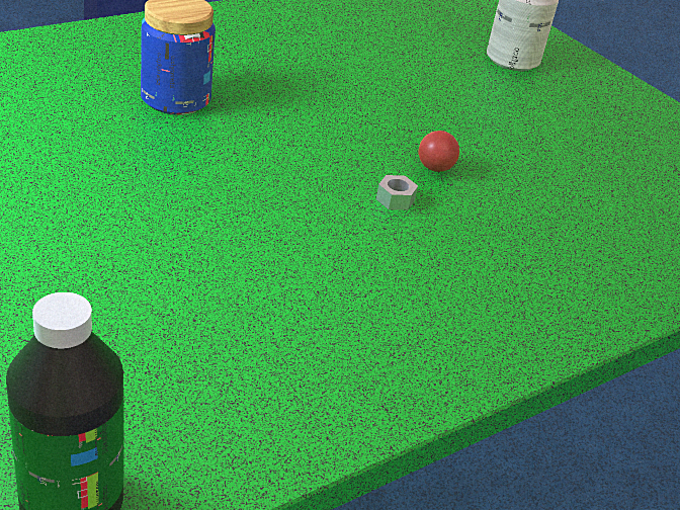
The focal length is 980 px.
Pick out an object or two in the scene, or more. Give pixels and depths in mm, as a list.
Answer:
- ball (438, 151): 934 mm
- nut (397, 192): 891 mm
- bottle (67, 412): 513 mm
- jar (177, 55): 935 mm

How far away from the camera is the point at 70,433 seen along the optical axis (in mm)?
522

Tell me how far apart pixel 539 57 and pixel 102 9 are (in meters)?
1.699

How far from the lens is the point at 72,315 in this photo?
0.507 m

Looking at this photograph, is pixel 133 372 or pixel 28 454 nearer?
pixel 28 454

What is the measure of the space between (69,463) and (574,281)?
0.480 meters

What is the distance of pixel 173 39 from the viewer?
0.926m

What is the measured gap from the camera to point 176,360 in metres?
0.708

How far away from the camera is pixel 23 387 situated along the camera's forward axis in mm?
514

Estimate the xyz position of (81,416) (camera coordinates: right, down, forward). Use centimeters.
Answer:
(-13.8, 8.6, 51.7)

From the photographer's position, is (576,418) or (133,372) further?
(576,418)

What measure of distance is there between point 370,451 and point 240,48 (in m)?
0.601

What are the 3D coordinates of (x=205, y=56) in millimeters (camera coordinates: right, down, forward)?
(-131, -195, 953)

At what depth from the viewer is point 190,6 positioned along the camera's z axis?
0.946m

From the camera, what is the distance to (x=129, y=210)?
843 mm

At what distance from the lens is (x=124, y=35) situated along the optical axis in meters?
1.104

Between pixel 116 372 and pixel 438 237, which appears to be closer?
pixel 116 372

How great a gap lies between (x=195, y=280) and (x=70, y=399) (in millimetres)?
276
